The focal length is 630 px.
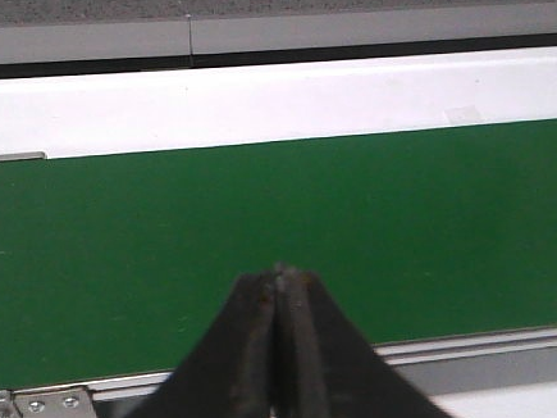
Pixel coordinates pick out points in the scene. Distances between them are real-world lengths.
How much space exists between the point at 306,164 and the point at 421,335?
128 mm

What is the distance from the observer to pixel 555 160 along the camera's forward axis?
0.402 metres

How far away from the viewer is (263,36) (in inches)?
21.42

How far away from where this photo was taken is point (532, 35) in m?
0.589

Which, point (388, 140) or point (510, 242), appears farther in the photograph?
point (388, 140)

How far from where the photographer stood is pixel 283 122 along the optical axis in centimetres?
51.3

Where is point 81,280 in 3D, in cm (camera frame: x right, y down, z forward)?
(-10.5, 3.7, 33.6)

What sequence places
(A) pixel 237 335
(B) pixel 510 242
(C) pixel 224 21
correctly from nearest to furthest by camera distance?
(A) pixel 237 335 < (B) pixel 510 242 < (C) pixel 224 21

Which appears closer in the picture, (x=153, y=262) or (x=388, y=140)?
(x=153, y=262)

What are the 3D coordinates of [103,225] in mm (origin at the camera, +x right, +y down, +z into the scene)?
(-100, 9, 359)

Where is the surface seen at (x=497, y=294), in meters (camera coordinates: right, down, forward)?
(0.115, 0.044, 0.337)

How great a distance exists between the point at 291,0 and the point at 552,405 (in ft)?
1.148

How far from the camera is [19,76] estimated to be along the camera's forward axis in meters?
0.538

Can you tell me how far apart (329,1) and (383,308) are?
0.965ft

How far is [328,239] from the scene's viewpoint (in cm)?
35.8

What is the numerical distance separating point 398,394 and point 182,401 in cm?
2.5

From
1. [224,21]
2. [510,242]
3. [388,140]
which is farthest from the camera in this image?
[224,21]

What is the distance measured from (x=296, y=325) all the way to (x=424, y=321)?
244 mm

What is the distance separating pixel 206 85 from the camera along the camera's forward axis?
53.9 cm

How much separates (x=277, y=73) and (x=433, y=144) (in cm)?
19.4

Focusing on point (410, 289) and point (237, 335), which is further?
point (410, 289)

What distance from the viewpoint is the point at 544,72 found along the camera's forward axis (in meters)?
0.566

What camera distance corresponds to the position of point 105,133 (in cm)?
49.5
